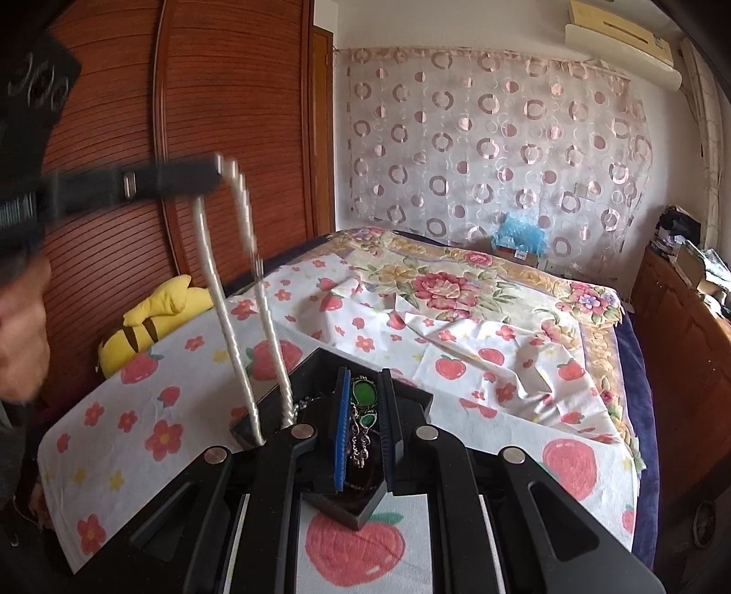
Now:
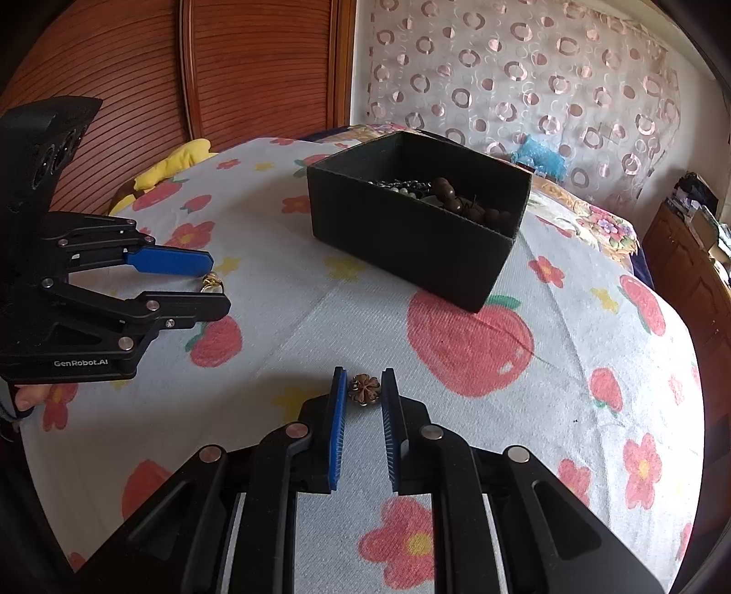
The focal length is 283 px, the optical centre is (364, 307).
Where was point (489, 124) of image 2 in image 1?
[467, 209]
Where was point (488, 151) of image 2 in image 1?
[469, 236]
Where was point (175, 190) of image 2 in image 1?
[153, 369]
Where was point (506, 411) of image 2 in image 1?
out of view
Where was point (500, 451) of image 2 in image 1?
on the gripper
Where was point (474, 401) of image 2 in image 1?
[342, 588]
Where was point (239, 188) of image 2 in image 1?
[200, 384]
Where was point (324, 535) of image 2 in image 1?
out of view
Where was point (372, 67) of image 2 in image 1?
[351, 161]
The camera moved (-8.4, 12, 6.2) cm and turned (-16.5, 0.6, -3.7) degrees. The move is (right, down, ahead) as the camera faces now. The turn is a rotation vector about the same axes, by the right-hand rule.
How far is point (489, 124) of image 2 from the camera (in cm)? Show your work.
In image 1: (467, 209)
Lens distortion: too large to triangulate
Depth by eye ≈ 149.4 cm
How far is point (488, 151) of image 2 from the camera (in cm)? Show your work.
In image 1: (469, 236)
Lens distortion: too large to triangulate
Depth by eye ≈ 163.7 cm
